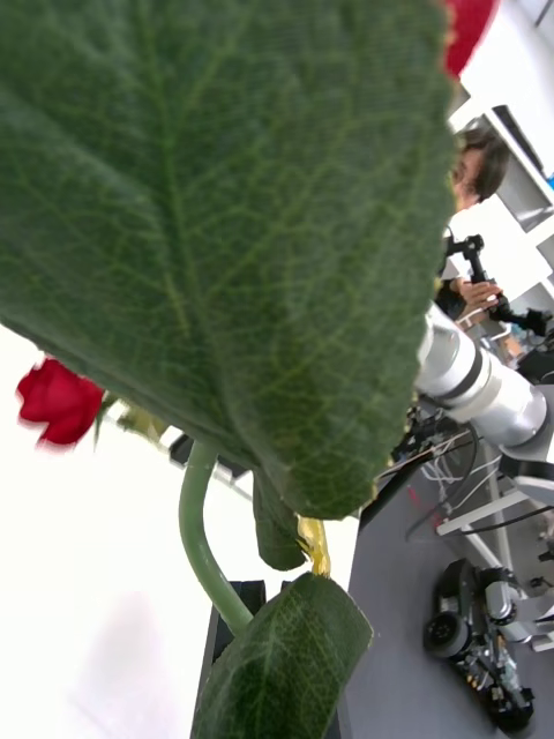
Q1. Depth estimate for the spot at 513,606, please.
A1. Approx. 211cm

Q2. Let me know the depth of the spot at 486,575.
A2. Approx. 232cm

Q3. Okay, how far behind the spot at 91,616 does the spot at 504,98 sit?
A3. Approx. 327cm

Q4. How much farther off is the spot at 448,558 than the spot at 389,652?
A4. Approx. 82cm

Q5. What's the camera depth reading for the spot at 62,562?
A5. Approx. 40cm

Q6. How far is it from the spot at 448,558 over to the spot at 513,606?
A6. Approx. 53cm

Q7. Based on this photo, what's the distance between the spot at 62,562 and the spot at 91,616?
A7. Approx. 5cm

